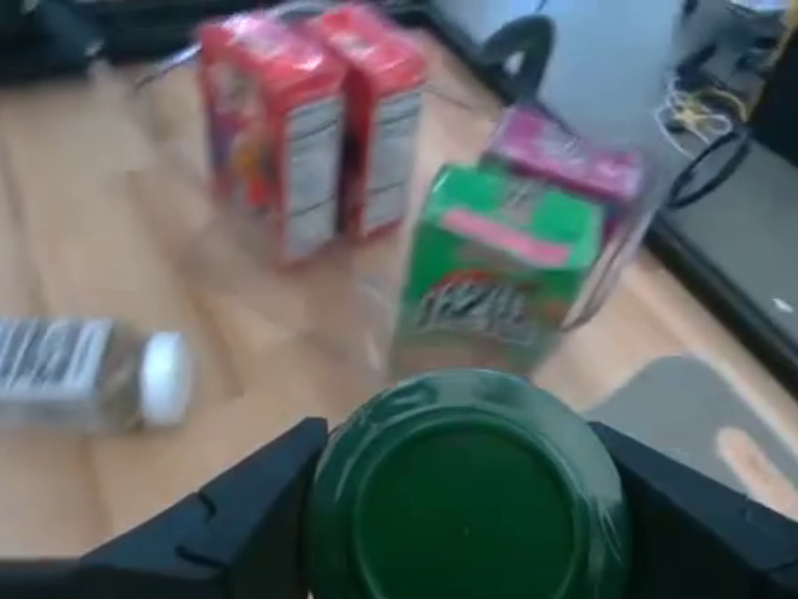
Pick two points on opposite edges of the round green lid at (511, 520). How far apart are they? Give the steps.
Actual span ~ 4.4 cm
Edge pixels: (306, 520), (629, 520)
Span in the image = 629 - 306 = 323 px
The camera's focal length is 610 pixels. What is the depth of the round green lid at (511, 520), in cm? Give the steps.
Depth = focal length * actual span / span in the image = 610 * 4.4 / 323 = 8.3 cm
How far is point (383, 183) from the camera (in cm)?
36.2
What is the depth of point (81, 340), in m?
0.281
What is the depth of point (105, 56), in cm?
47.3
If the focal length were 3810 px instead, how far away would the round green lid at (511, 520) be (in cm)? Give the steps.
Depth = focal length * actual span / span in the image = 3810 * 4.4 / 323 = 51.9 cm
